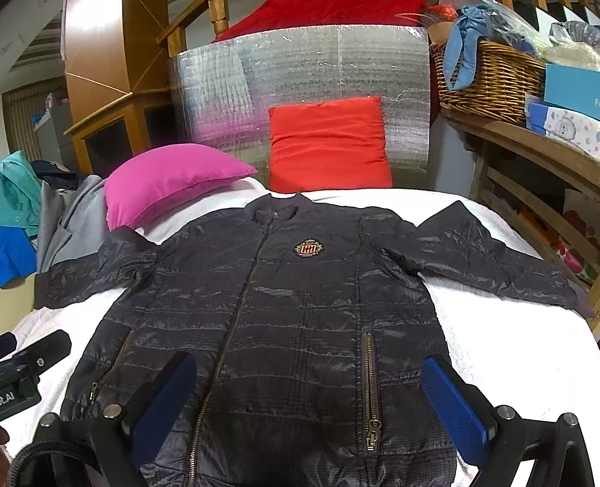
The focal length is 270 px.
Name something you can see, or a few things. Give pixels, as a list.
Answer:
- wooden shelf (565,150)

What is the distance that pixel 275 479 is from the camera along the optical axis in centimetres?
15.8

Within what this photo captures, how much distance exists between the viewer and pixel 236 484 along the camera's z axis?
155 millimetres

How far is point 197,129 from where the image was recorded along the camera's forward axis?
3.236ft

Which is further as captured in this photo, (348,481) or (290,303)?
(290,303)

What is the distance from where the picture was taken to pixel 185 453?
0.585 ft

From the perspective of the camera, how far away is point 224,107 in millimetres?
932

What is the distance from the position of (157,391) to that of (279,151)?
2.867 feet

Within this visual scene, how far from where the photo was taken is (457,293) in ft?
1.17

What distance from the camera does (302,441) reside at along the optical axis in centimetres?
18.7

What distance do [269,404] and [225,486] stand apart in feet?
0.31

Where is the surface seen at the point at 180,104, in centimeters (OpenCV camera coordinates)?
(-48.0, -58.0, 91.8)

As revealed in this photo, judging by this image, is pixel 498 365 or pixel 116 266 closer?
pixel 498 365

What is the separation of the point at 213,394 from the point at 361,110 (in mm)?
908

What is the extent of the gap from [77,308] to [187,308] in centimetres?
31.7

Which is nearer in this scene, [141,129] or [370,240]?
[370,240]

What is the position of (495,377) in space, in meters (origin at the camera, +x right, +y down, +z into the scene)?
(0.232, 0.151, 0.227)

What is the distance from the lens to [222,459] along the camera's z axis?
0.573 feet
